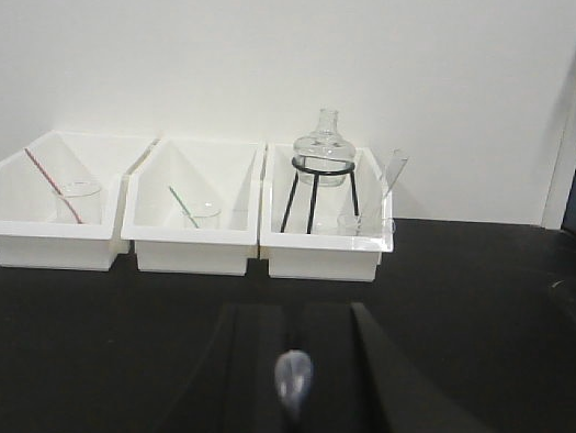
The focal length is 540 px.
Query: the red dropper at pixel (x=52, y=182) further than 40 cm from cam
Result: yep
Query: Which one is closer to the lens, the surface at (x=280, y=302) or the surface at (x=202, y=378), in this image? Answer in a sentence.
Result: The nearer to the camera, of the surface at (x=280, y=302) and the surface at (x=202, y=378), is the surface at (x=202, y=378).
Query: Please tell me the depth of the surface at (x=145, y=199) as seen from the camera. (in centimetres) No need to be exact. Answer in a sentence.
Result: The surface at (x=145, y=199) is at a depth of 65 cm.
